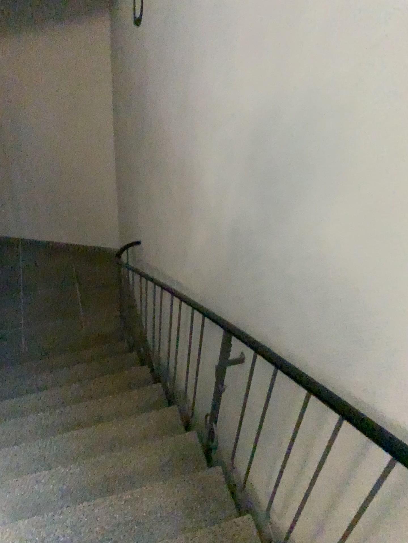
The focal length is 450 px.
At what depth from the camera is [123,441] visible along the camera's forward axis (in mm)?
2531

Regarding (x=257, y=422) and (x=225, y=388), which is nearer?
(x=257, y=422)

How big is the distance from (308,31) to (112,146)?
4.03 m

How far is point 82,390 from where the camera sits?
3248 mm

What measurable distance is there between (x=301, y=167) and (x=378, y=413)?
72 cm

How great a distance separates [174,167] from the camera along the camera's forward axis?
2725mm

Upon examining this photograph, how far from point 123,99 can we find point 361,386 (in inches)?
152

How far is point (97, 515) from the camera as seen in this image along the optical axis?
1949 mm

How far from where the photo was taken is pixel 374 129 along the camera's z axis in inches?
40.7

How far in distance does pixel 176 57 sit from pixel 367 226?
1756 mm

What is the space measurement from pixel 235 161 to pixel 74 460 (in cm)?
176

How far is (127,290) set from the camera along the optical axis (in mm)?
4039

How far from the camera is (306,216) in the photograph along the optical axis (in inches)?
53.9

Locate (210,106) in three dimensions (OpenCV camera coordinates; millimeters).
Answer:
(32, -713, 2018)

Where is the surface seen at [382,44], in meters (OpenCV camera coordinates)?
(0.39, -0.48, 0.97)

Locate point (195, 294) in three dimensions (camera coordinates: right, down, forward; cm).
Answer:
(-4, 17, 265)

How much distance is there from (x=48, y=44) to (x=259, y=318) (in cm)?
385

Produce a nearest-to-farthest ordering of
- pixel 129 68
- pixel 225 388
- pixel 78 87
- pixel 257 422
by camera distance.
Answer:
pixel 257 422 → pixel 225 388 → pixel 129 68 → pixel 78 87

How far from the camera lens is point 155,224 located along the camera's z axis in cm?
344

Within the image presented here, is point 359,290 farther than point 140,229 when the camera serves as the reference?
No

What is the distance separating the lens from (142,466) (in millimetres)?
2281

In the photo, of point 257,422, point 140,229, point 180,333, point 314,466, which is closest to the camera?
point 314,466

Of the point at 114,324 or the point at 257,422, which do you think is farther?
the point at 114,324
